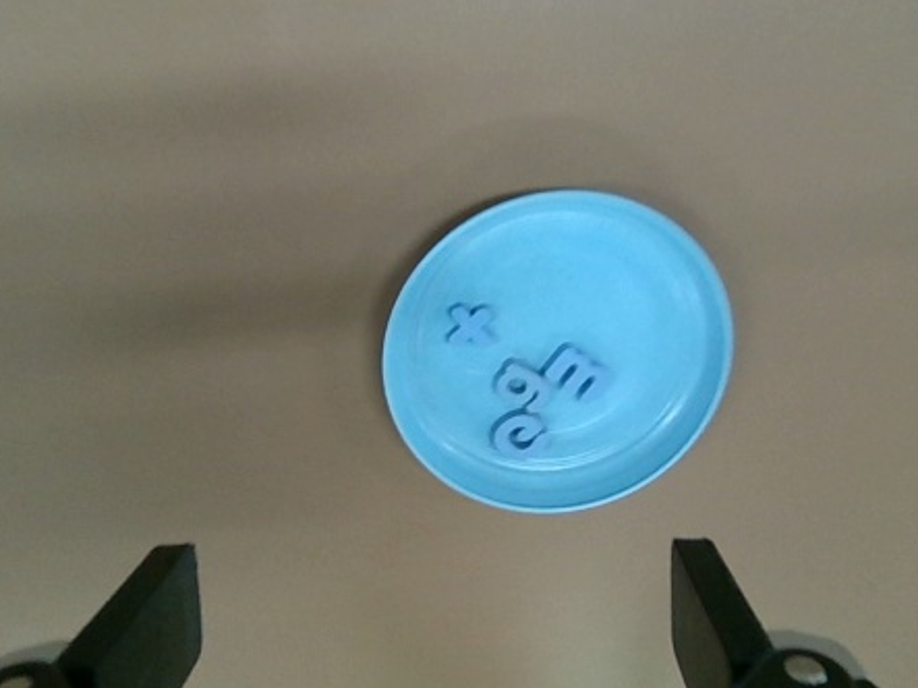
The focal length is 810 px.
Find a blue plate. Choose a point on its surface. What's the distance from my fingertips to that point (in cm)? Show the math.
Where the fingertips would meet: at (434, 554), depth ≈ 16.4 cm
Blue plate: at (558, 351), depth ≈ 46.7 cm
Forward = object depth − fingertip depth = 46.7 − 16.4 = 30.3 cm
Right of the fingertips ≈ 5.2 cm
Down from the fingertips ≈ -0.8 cm
Distance = √(forward² + right² + down²) = √(30.3² + 5.2² + (-0.8)²) = 30.8 cm
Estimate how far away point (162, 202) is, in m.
0.42
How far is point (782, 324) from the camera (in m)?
0.48
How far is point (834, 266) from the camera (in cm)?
46.9
